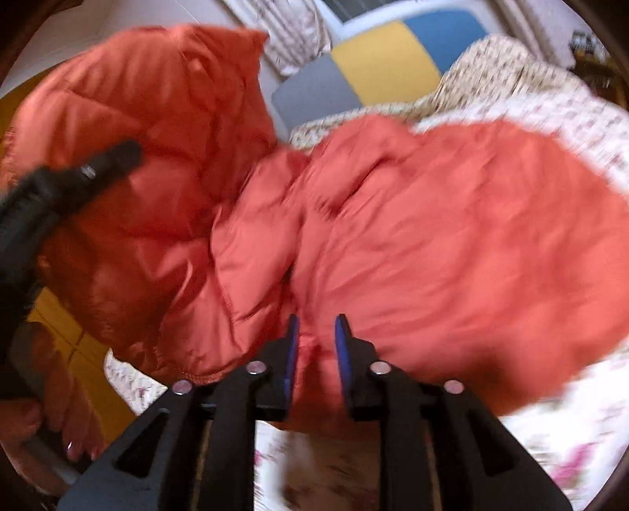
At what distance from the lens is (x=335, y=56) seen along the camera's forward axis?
77.6cm

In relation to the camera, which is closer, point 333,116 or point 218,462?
point 218,462

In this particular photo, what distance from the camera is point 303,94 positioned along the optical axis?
3.036 feet

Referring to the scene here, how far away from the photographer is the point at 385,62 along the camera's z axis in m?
0.716

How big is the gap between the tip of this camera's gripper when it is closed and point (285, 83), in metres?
1.230

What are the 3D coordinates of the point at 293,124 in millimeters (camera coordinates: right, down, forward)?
(-98, -671, 1022)

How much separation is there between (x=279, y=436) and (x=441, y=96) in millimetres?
1064

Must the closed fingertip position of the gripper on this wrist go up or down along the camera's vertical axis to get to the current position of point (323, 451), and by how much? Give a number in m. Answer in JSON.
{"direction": "down", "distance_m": 0.083}

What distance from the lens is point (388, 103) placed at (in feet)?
2.668

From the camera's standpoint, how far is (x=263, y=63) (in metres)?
1.041

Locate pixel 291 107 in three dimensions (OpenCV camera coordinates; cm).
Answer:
(-10.8, -74.7, 98.1)

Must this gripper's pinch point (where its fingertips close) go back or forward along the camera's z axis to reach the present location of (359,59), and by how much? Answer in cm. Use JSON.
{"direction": "forward", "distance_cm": 61.9}

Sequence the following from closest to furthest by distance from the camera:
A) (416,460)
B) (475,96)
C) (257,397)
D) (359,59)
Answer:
(416,460), (257,397), (475,96), (359,59)

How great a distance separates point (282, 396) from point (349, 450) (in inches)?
3.51

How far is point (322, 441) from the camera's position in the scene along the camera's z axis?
0.418 ft

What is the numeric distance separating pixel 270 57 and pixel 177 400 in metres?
1.438

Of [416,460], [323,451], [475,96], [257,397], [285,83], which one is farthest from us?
[285,83]

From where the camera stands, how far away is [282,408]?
64mm

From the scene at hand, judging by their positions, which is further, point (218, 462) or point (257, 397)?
point (257, 397)

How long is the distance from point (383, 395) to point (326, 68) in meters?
1.188

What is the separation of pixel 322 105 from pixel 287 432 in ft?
3.759

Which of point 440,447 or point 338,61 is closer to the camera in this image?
point 440,447

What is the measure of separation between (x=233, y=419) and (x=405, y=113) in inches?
39.70

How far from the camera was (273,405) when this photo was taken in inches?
2.55

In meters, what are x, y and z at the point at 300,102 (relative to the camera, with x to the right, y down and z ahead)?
(-0.063, -0.757, 0.952)

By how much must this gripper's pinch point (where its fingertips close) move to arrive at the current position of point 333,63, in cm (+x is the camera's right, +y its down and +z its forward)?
(8.5, -92.3, 67.0)

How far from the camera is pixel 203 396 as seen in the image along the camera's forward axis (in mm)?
68
